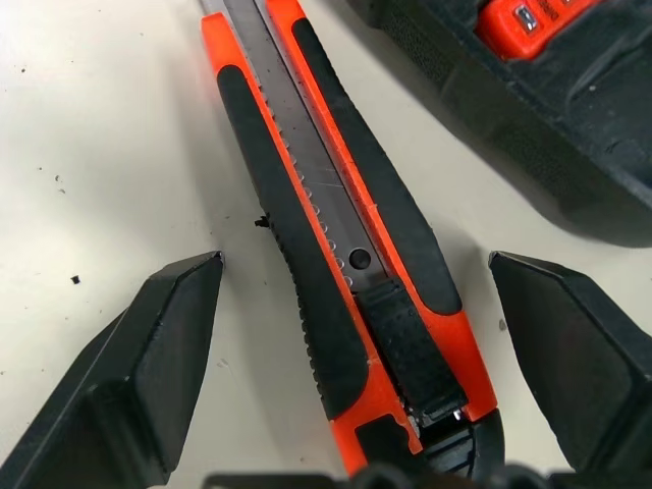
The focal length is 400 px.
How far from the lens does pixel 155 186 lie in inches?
4.00

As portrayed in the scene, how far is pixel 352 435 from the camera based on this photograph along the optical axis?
0.250 ft

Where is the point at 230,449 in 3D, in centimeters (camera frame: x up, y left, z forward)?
(-4.6, 2.1, 8.9)

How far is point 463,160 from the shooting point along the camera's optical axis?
0.11 metres

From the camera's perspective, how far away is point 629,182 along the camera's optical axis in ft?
0.26

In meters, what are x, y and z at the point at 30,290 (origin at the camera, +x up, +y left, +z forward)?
(-0.011, 0.071, 0.095)

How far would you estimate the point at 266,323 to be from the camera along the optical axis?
0.317ft

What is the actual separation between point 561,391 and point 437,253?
0.04m

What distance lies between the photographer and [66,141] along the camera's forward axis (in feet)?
0.34

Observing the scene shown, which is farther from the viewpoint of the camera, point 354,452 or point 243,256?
point 243,256

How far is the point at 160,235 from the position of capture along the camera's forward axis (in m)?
0.10

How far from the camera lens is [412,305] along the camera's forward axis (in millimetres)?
82

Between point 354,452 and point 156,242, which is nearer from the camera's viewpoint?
point 354,452

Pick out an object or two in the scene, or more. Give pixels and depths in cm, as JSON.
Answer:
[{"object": "orange-and-black utility knife", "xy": [336, 255], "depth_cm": 8.7}]

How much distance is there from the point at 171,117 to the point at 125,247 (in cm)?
3.6

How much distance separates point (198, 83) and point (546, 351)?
106mm

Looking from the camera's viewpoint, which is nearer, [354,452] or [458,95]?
[354,452]

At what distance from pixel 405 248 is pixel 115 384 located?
0.06 metres
